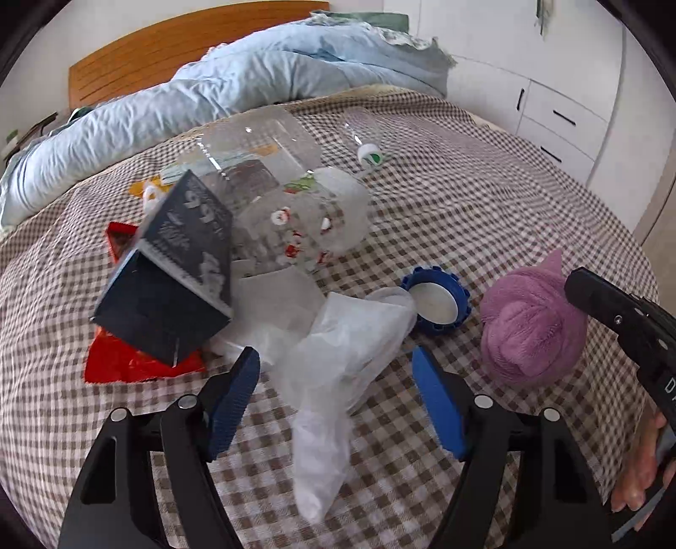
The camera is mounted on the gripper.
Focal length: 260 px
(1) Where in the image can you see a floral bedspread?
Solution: Not visible.
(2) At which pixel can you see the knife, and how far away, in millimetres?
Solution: Knife not found.
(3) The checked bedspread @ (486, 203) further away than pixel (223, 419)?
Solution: Yes.
